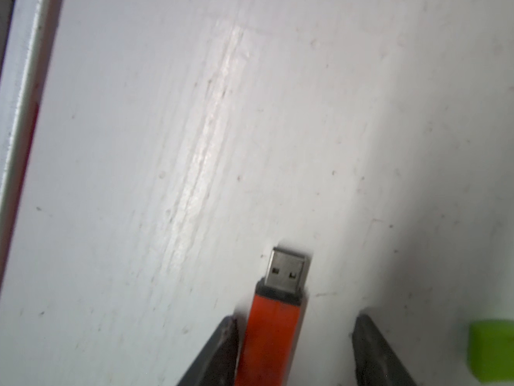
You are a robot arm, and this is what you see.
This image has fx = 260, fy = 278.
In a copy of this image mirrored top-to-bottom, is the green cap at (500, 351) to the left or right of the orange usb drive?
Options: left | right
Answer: right
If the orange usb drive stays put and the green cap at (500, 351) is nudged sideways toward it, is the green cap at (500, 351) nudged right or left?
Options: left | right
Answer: left
